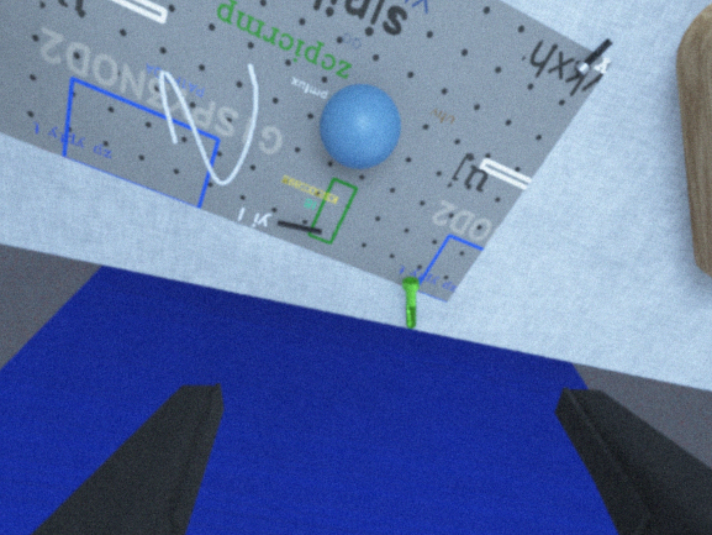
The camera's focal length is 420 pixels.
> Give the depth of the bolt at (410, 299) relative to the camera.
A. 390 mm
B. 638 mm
A.
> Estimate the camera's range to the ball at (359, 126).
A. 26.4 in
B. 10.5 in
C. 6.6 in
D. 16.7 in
B.
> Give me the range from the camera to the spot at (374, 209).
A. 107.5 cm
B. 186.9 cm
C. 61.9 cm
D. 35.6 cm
D.
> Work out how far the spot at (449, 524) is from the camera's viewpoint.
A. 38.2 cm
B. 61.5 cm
B.
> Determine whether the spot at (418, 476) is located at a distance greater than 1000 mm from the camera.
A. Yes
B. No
B.
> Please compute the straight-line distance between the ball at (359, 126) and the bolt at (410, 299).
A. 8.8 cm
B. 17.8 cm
B.
